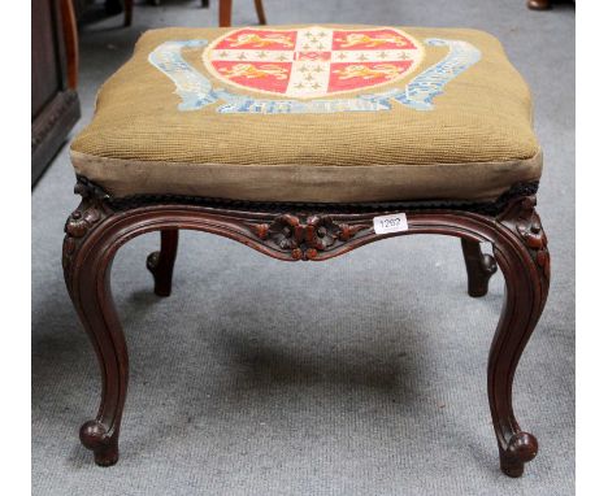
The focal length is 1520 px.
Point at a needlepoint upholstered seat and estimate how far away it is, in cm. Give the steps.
Position in the image: (309, 169)
Edge pixels: (76, 169), (539, 169)
Size in the image = 539 - 76 = 463 px
Actual size ≈ 52.7 cm
Distance = focal length × actual size / size in the image = 1520 × 52.7 / 463 = 173.0 cm
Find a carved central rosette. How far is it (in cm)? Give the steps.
Position in the image: (305, 234)
Edge pixels: (256, 234), (368, 226)
Size in the image = √((368 - 256)² + (234 - 226)²) = 112 px
Actual size ≈ 12.7 cm
Distance = focal length × actual size / size in the image = 1520 × 12.7 / 112 = 172.4 cm
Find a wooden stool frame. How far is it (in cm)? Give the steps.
Position in the image: (304, 244)
Edge pixels: (63, 264), (546, 279)
Size in the image = √((546 - 63)² + (279 - 264)²) = 483 px
Actual size ≈ 55.1 cm
Distance = focal length × actual size / size in the image = 1520 × 55.1 / 483 = 173.4 cm
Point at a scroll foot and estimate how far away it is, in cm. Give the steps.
Position in the image: (100, 443)
Edge pixels: (86, 422), (113, 464)
Size in the image = √((113 - 86)² + (464 - 422)²) = 50 px
Actual size ≈ 6.0 cm
Distance = focal length × actual size / size in the image = 1520 × 6.0 / 50 = 182.4 cm
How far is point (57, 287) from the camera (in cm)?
223.1
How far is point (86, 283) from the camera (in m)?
1.75
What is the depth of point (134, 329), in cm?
212.5
